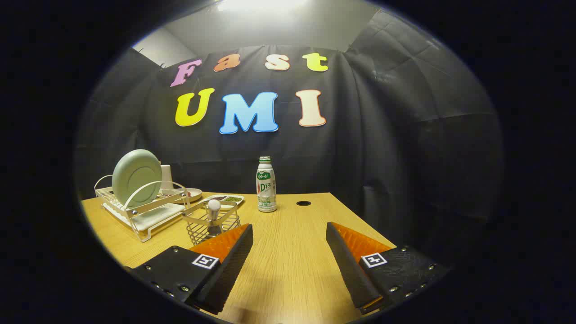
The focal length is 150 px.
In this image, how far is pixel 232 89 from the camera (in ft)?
2.51

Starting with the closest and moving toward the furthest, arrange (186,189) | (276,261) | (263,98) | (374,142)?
(276,261) → (186,189) → (374,142) → (263,98)

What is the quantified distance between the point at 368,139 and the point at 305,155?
1.275 ft

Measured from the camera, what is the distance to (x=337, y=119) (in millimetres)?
820

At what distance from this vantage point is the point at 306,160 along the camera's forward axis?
2.694 ft

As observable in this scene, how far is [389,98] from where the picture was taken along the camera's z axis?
0.57m

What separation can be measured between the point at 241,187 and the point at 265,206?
0.40m

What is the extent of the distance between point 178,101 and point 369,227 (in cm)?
131.2

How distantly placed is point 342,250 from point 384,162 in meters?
0.73

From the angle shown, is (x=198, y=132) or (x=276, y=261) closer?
(x=276, y=261)

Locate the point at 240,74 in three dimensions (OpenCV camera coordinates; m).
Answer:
(-0.349, -0.732, 0.767)

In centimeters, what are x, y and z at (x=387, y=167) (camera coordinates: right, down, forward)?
(49.1, -0.1, 64.0)

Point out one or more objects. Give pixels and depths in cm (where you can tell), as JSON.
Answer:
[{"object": "wall", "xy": [405, 135], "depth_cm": 52.2}, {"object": "dish rack", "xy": [144, 212]}, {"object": "basket", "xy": [211, 222]}, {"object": "bottle", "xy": [266, 185], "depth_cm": 43.5}, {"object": "plate", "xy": [136, 176]}, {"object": "table", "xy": [292, 252], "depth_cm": 22.3}]

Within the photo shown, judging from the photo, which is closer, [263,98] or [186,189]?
[186,189]

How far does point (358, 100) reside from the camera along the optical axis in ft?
2.64

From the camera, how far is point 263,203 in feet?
1.44

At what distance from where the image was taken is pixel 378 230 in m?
0.64

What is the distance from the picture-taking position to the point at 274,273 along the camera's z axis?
0.523 feet
